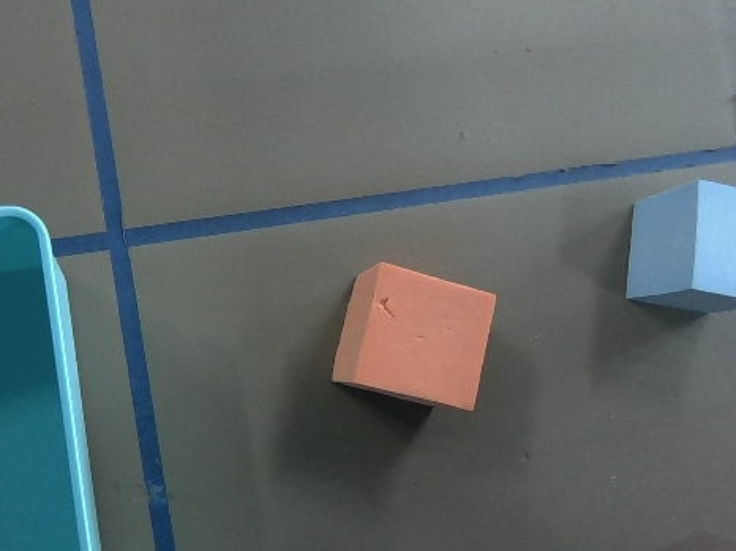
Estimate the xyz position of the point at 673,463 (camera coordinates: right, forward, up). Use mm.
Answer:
(184, 454, -114)

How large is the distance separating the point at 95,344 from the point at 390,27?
24.8 cm

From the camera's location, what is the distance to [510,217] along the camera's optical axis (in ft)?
1.457

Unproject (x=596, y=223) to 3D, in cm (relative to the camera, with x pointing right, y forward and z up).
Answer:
(13.9, 45.8, 3.2)

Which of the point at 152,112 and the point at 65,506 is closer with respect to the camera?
the point at 65,506

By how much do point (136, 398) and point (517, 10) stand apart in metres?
0.323

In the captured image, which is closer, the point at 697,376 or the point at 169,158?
the point at 169,158

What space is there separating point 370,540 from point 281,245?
16.9 centimetres

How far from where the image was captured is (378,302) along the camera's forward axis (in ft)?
1.180

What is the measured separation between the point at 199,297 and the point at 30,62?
0.154 meters

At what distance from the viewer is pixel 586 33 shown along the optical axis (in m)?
0.471

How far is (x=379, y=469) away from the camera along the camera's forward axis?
0.408 meters

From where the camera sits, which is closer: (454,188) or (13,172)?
(13,172)

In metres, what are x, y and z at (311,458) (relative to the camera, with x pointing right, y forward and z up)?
(-0.031, 0.399, -0.100)

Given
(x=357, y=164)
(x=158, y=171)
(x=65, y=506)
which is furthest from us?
(x=357, y=164)

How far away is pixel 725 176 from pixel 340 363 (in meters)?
0.284

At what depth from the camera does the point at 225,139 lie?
1.330 feet

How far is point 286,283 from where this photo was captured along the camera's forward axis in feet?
1.331

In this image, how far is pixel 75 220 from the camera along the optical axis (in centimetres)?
38.0

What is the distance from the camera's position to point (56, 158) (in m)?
0.381

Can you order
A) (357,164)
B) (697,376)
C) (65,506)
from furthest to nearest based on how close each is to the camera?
(697,376) → (357,164) → (65,506)

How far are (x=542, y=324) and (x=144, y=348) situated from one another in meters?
0.229

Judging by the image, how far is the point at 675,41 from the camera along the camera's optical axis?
0.487 meters
